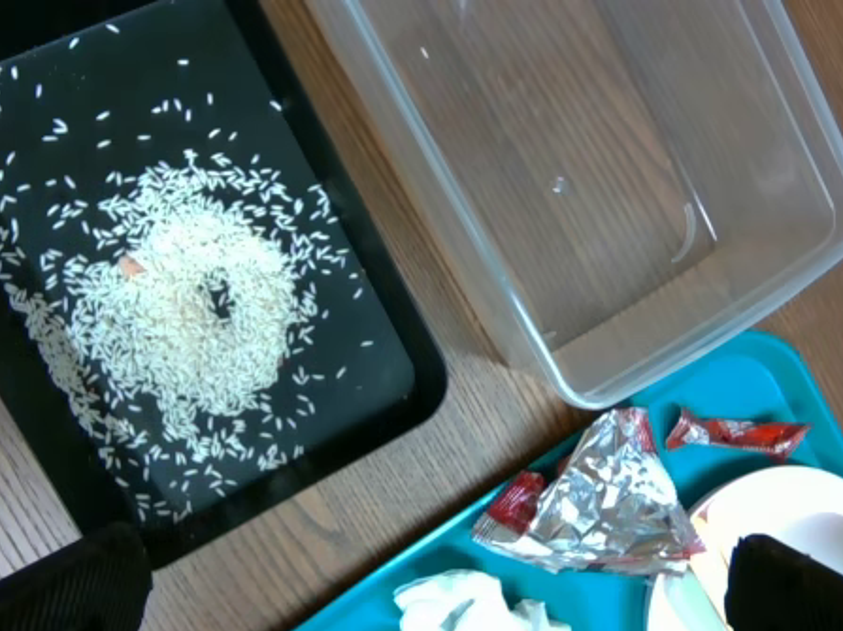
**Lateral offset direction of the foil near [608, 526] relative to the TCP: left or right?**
Right.

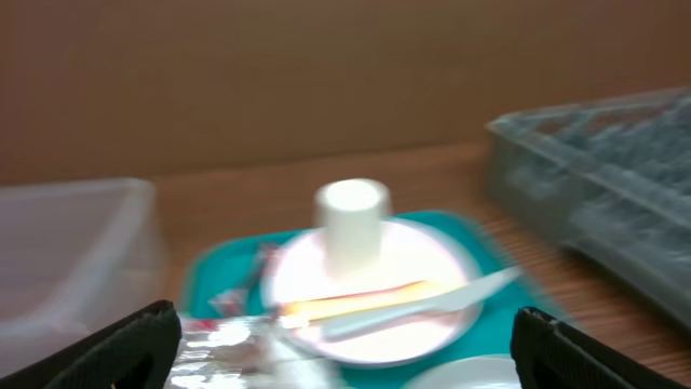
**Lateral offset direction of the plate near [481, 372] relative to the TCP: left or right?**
Right.

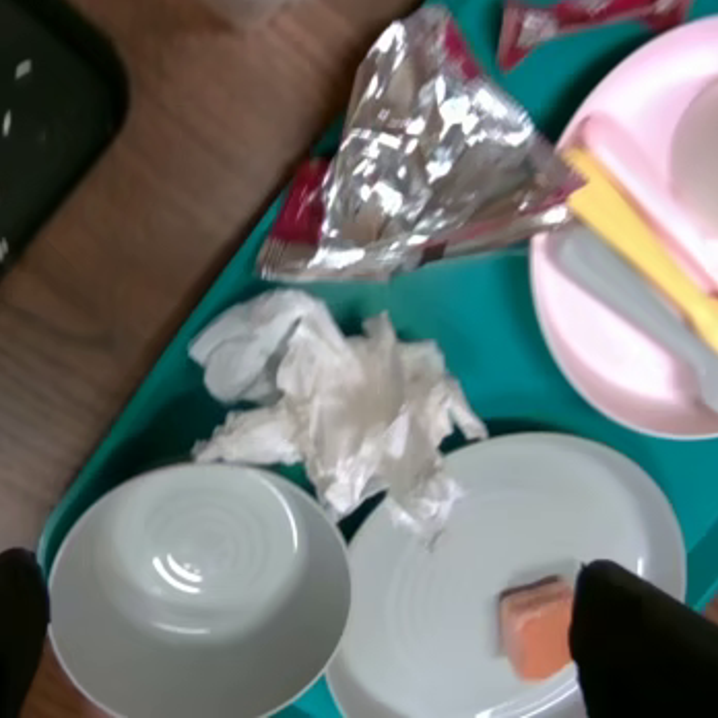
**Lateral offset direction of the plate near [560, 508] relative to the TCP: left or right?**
Right.

